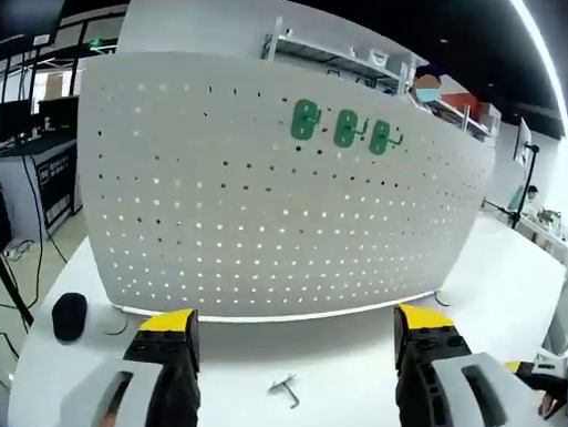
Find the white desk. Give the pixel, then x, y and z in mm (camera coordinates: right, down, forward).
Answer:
[359,372], at (111, 244, 286)

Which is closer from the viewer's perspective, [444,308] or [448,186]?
[448,186]

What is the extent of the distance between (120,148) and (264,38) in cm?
273.2

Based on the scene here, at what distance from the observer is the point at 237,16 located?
6.348 ft

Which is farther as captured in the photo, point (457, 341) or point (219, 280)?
point (219, 280)

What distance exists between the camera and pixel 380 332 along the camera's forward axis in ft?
1.201

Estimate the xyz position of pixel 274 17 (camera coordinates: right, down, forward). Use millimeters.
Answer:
(-148, -2274, 2031)

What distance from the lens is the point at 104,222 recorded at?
236mm

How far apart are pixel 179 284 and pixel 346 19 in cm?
335.6

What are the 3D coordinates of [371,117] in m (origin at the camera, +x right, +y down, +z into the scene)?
(0.105, -0.116, 0.252)

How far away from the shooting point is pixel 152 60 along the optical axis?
175 millimetres

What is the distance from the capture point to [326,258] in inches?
13.09

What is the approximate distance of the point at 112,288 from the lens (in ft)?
0.918

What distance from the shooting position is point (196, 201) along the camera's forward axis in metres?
0.254

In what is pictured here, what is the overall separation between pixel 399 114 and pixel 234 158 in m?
0.213

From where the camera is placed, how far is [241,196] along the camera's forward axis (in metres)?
0.264

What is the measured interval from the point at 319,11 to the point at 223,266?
10.363ft

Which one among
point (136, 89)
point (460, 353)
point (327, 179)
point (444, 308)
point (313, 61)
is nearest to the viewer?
point (460, 353)
